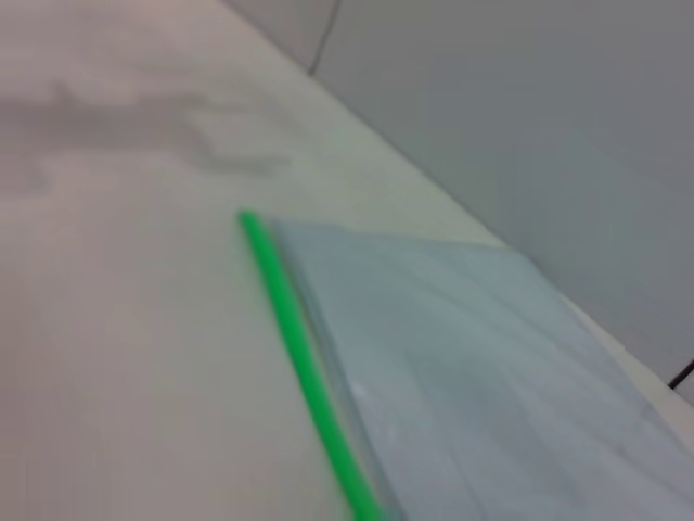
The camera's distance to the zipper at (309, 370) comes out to 33 cm.
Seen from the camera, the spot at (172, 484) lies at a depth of 25 cm.
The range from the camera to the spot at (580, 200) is 48 cm.
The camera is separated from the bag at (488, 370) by 39 cm.
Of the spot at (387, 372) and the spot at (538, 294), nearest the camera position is the spot at (387, 372).
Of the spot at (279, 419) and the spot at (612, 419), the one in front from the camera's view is the spot at (279, 419).
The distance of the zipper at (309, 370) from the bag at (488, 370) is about 12 cm.
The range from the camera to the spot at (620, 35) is 44 cm.
